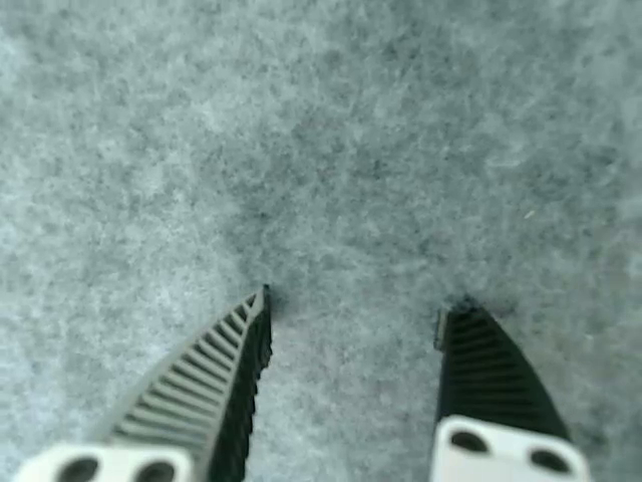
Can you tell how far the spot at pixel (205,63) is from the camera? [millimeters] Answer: Somewhere near 99 millimeters.
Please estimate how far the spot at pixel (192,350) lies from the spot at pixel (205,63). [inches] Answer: approx 2.4 inches
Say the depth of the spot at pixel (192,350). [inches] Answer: It's about 3.6 inches away.
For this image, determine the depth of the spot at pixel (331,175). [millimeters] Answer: It's about 107 millimeters away.
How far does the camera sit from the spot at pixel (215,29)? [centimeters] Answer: About 9.8 centimeters.
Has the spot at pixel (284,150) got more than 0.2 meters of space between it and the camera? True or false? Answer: false
